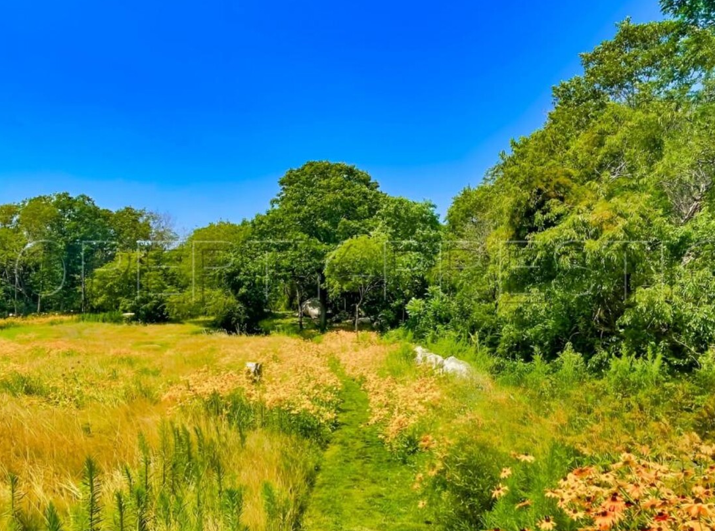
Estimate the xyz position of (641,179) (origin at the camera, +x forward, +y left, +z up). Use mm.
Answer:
(9132, -6158, 1870)

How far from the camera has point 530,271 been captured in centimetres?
927

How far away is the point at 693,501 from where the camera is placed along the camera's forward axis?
7.51ft

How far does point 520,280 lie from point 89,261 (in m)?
37.1

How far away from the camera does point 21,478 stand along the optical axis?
3.76 meters

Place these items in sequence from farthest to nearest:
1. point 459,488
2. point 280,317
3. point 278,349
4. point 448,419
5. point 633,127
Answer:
point 280,317, point 278,349, point 633,127, point 448,419, point 459,488

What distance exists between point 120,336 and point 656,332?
21.0 metres

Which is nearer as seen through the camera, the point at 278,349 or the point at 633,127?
the point at 633,127

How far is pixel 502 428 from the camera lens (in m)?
4.28

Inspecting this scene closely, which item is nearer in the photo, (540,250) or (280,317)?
(540,250)

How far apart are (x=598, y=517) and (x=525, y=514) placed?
1.17 metres

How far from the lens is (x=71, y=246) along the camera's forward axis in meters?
34.7

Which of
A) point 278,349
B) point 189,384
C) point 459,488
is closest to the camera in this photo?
point 459,488

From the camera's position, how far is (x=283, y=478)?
4.58m

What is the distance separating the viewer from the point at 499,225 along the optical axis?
41.2 feet

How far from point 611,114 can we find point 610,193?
137 inches

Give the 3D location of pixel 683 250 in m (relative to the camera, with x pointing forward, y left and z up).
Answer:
(8.00, -6.20, 0.29)

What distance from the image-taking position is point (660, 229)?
7857mm

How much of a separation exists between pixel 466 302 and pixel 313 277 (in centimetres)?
954

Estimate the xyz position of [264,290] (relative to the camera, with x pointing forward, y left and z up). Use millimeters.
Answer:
(21430, 4878, -1297)

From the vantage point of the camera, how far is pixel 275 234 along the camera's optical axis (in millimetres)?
22038

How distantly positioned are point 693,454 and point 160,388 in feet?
23.8
